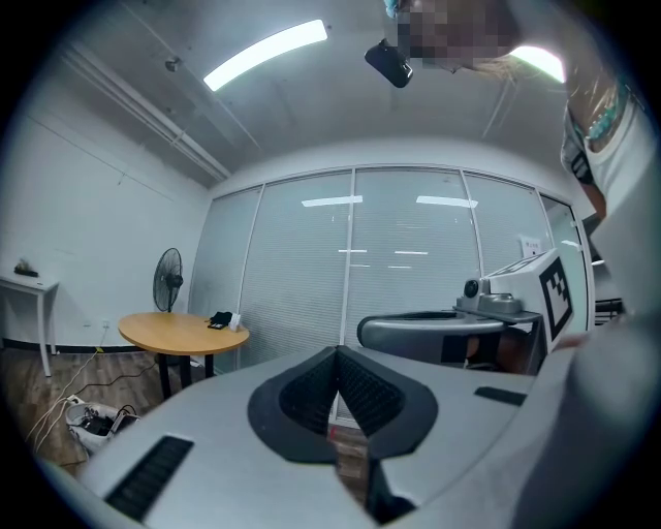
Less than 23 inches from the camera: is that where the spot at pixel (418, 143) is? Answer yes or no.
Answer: no
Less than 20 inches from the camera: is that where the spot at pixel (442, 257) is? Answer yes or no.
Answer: no
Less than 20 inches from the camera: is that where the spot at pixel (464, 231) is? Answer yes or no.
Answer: no
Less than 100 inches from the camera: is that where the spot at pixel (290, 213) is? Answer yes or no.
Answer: yes
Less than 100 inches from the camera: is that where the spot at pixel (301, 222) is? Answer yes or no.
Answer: yes
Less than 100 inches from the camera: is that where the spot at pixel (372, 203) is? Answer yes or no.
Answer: yes
